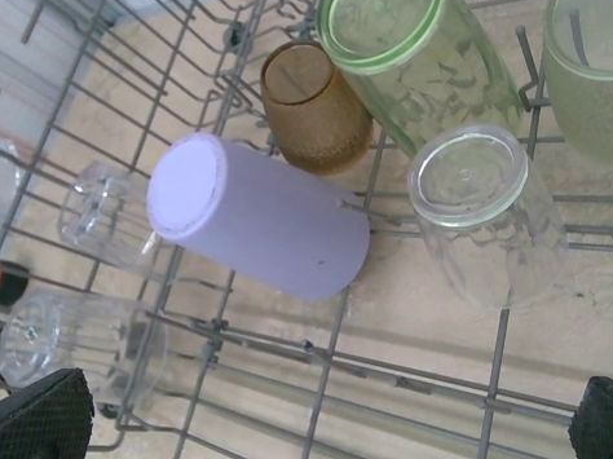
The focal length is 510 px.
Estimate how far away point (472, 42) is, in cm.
24.1
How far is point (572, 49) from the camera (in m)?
0.20
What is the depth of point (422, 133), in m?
0.28
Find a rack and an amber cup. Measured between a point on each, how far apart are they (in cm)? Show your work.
Rack: at (295, 393), depth ≈ 38.1 cm
Amber cup: at (318, 118), depth ≈ 32.1 cm
Difference across the image ≈ 19.4 cm
Depth difference = 38.1 - 32.1 = 6.0 cm
Total distance = sqrt(difference across the image^2 + depth difference^2) = sqrt(19.4^2 + 6.0^2) = 20.3 cm
